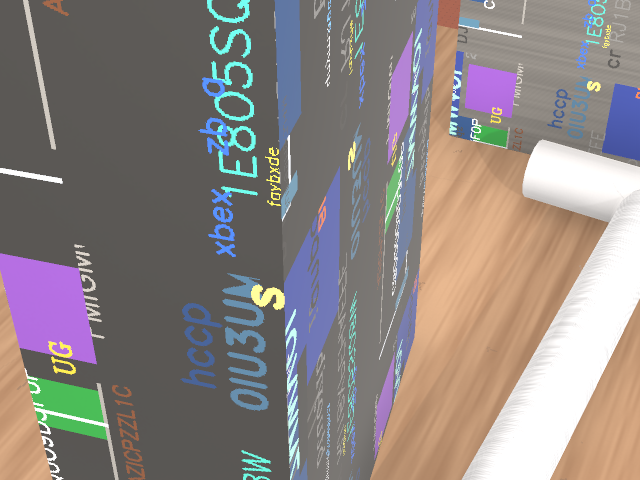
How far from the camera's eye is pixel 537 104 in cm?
50.0

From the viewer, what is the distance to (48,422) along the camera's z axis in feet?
0.822

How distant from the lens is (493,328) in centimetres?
42.4

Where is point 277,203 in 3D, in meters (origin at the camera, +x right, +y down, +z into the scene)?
(-0.008, -0.006, 0.190)

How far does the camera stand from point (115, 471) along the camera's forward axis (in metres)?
0.255

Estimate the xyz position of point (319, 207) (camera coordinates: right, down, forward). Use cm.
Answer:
(0.0, -0.7, 22.0)

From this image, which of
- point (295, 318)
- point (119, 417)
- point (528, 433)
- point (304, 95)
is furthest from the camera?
point (528, 433)

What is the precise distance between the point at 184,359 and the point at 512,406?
16.9 cm

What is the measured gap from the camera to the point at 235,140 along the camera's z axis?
0.184 meters

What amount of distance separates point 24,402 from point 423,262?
0.172 meters

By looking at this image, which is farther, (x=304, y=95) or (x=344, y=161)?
(x=344, y=161)

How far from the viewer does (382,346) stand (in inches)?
13.39

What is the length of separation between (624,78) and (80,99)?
1.113ft

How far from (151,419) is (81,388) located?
0.056 ft

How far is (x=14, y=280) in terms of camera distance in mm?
223

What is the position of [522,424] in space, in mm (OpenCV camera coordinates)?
(66, 60, 352)

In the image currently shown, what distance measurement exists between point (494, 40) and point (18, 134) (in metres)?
0.330

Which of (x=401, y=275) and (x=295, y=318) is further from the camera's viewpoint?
(x=401, y=275)

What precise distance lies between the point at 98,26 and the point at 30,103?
0.024 m

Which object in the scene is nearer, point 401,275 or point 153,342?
point 153,342

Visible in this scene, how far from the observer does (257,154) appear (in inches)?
7.28

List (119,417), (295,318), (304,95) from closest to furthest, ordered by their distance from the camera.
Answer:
(304,95), (295,318), (119,417)

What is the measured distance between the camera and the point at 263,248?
0.650ft
